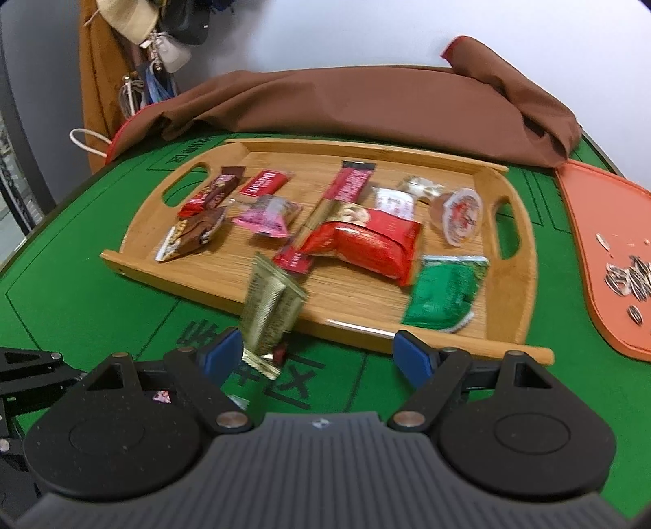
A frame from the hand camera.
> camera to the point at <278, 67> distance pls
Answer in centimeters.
Close to 90.3 cm.
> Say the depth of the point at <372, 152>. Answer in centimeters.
It's 34.7 cm away.
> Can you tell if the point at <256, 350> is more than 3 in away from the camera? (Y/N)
Y
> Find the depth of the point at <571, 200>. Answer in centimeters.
About 28.6 cm.
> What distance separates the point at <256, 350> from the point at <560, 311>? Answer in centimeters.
They're about 23.5 cm apart.
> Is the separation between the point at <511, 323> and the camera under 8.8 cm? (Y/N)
N
